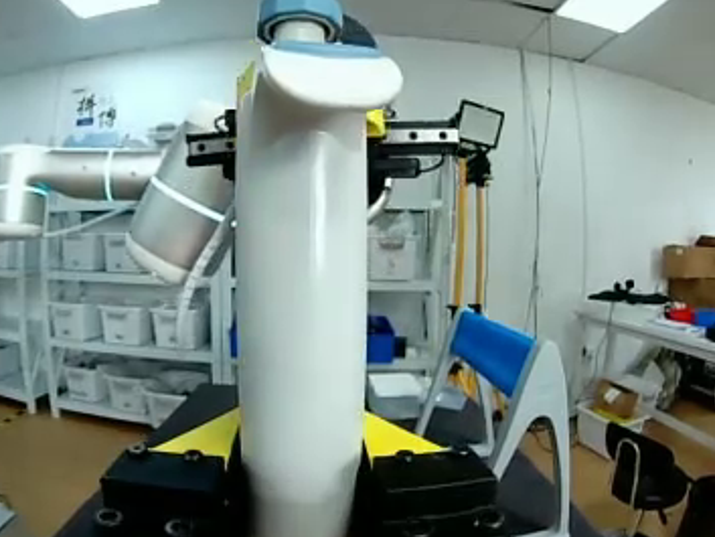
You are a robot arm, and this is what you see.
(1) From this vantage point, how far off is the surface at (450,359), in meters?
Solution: About 0.68 m.
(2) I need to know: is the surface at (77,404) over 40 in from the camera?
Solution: Yes
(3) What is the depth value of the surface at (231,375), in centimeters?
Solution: I'd estimate 219 cm.
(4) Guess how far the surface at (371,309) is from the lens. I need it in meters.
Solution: About 2.74 m.
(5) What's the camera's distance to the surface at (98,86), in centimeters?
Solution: The depth is 256 cm.
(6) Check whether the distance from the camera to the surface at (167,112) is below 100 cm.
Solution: No
